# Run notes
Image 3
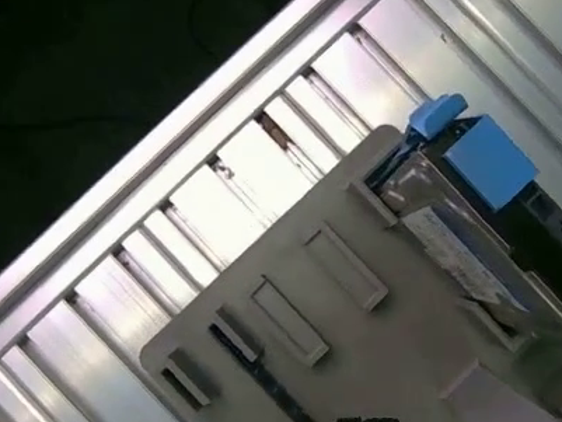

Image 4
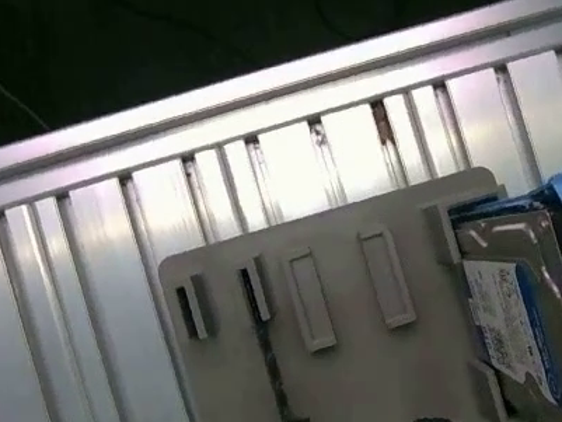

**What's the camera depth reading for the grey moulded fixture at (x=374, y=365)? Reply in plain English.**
It's 32.0 cm away.

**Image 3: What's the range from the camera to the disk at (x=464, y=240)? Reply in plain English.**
It's 21.5 cm away.

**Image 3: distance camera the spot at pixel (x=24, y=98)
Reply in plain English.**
Close to 123.4 cm.

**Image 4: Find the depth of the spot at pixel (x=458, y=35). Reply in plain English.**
Roughly 33.7 cm.

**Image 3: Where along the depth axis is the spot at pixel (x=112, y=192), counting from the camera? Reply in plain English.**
It's roughly 34.8 cm from the lens.

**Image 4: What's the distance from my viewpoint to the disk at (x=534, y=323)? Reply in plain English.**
It's 20.9 cm away.

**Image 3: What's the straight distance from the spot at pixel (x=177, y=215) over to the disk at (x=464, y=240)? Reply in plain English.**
Around 19.0 cm, point to point.

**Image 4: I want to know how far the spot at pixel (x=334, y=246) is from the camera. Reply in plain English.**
It's about 32.5 cm away.

